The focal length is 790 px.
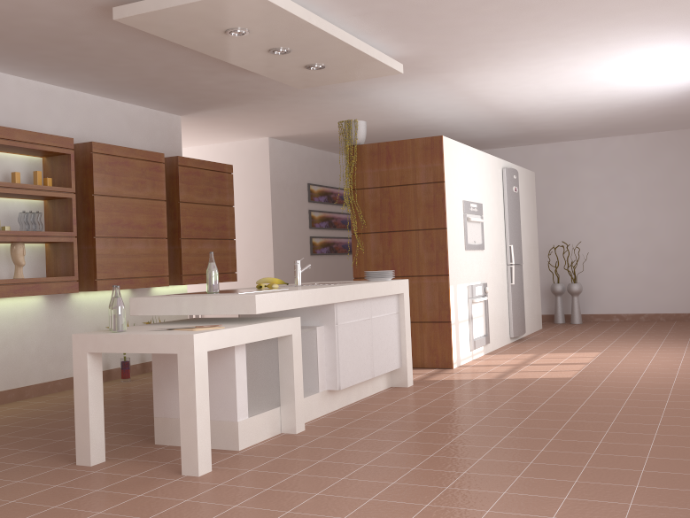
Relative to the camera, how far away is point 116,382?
22.3 feet

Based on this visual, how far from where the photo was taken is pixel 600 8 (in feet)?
16.3

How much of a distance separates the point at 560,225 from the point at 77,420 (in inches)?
328

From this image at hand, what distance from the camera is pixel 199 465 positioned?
3.59 m

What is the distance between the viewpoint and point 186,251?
733 centimetres

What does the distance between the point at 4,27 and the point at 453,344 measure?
165 inches

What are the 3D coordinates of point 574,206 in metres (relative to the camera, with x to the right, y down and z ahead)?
(3.17, -0.72, 10.83)

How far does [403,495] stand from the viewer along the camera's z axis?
3.17 meters

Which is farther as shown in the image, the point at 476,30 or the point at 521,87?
the point at 521,87

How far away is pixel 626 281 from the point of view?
10.5 meters

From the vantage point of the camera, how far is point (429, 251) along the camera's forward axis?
6777 mm

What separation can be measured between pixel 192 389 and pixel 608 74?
4.97 metres

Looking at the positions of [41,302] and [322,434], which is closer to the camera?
[322,434]

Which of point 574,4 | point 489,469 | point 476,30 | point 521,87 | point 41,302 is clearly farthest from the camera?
point 521,87

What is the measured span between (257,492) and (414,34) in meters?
3.40

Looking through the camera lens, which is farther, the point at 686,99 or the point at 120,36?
the point at 686,99

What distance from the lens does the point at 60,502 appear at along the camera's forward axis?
3.27m

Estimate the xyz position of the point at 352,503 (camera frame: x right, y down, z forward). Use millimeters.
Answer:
(31, 955, 3090)

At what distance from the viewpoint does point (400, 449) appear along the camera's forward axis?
3.94 metres

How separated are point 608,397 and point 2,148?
4546 millimetres

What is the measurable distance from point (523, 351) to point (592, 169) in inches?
157

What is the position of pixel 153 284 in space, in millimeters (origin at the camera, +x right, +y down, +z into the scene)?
(-1675, 224, 6890)

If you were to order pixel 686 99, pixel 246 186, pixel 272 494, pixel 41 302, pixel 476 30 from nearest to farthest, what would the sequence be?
1. pixel 272 494
2. pixel 476 30
3. pixel 41 302
4. pixel 686 99
5. pixel 246 186
